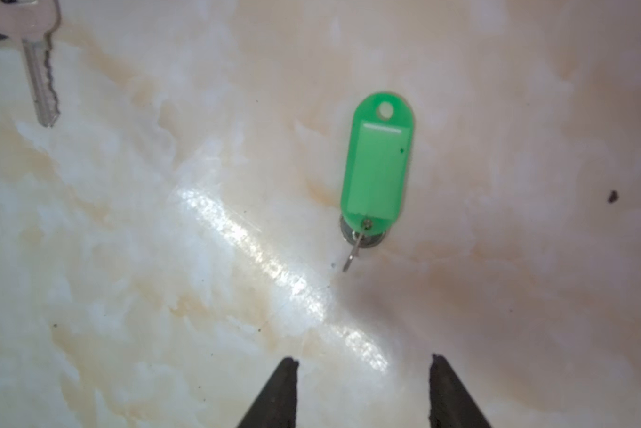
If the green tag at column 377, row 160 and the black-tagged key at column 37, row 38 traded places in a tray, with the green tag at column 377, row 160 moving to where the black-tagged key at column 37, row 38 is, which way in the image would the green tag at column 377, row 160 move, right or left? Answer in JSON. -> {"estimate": "left"}
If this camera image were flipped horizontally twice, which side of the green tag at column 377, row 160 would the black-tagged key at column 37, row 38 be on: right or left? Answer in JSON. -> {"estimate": "left"}
